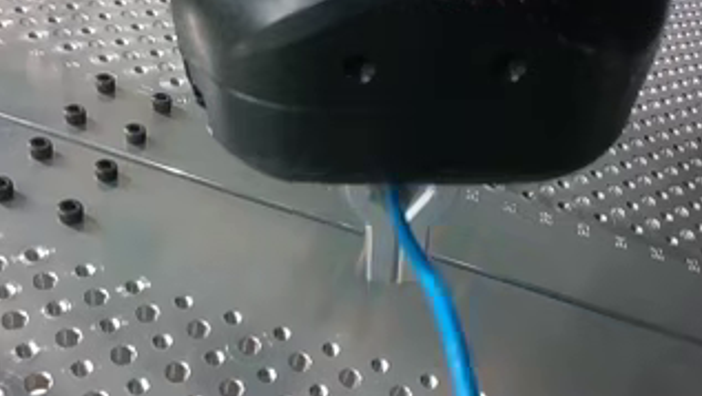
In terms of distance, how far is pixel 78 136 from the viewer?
31.6cm

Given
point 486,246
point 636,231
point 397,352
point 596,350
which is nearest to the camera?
point 397,352

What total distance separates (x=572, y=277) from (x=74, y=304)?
22.2 centimetres

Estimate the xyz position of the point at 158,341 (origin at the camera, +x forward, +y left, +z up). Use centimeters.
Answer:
(24.4, 7.1, -5.3)

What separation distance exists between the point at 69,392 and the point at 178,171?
0.122m

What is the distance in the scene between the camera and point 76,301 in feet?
0.811

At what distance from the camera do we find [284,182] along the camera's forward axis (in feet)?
1.066

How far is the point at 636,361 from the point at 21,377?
24.5 cm

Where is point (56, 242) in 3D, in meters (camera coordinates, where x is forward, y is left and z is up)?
(0.266, 0.117, -0.018)

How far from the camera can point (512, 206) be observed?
0.355 metres

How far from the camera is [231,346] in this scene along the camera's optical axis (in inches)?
9.79

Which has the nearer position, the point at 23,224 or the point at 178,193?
the point at 23,224

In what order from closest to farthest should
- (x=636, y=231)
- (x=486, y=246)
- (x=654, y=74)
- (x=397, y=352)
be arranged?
(x=397, y=352)
(x=486, y=246)
(x=636, y=231)
(x=654, y=74)

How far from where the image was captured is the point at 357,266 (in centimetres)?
29.5

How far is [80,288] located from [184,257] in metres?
0.042

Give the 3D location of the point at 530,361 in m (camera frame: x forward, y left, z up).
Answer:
(0.278, -0.074, -0.068)

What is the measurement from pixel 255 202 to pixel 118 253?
2.70 inches

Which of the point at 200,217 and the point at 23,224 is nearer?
the point at 23,224

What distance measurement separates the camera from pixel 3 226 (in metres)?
0.265

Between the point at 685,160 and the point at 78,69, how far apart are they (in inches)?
14.42

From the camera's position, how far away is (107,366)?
9.08 inches

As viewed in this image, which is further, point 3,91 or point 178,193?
point 3,91

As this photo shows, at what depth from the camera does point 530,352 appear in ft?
0.926
